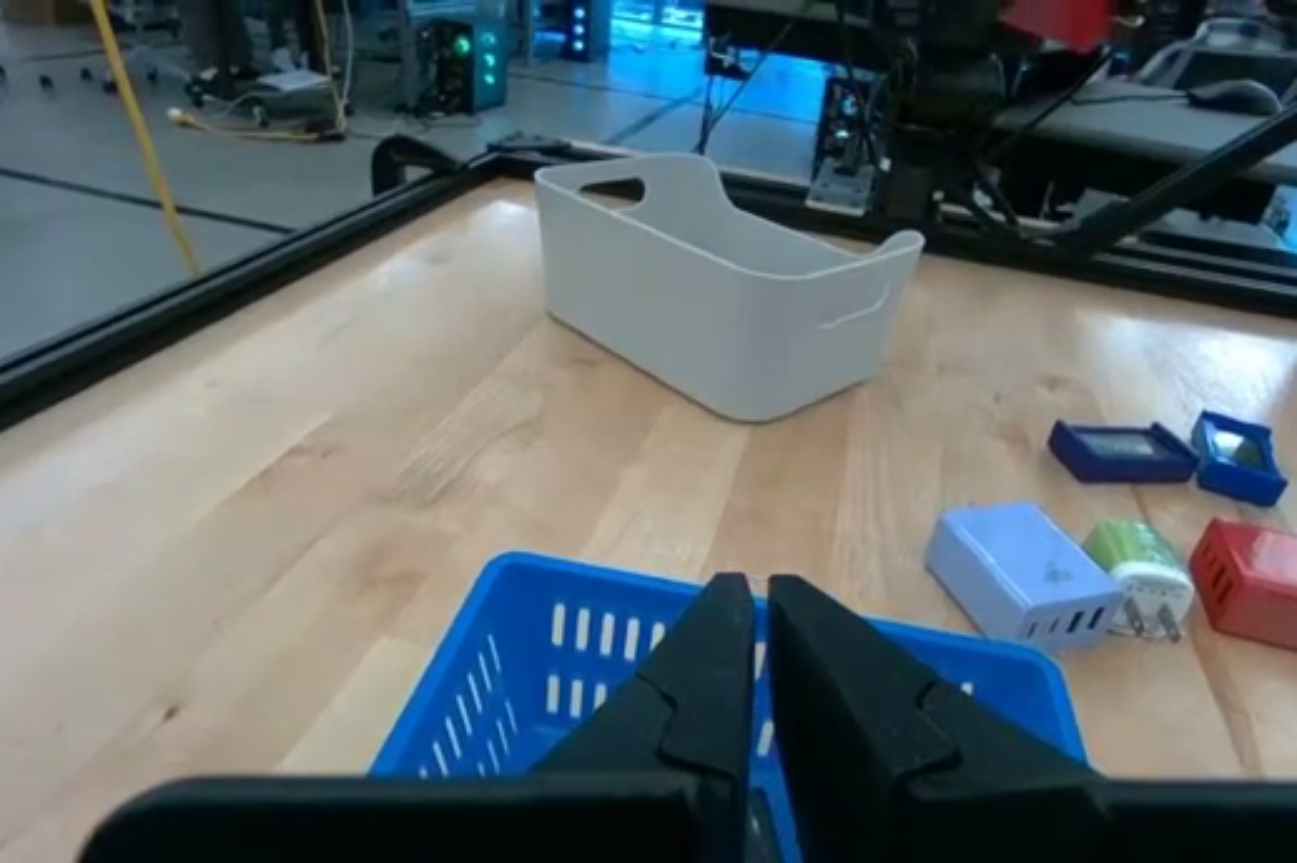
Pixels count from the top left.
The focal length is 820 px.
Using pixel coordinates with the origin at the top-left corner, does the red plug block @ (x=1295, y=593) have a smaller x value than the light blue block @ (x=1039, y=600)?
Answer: no
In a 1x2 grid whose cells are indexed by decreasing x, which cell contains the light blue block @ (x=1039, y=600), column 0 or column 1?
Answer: column 0
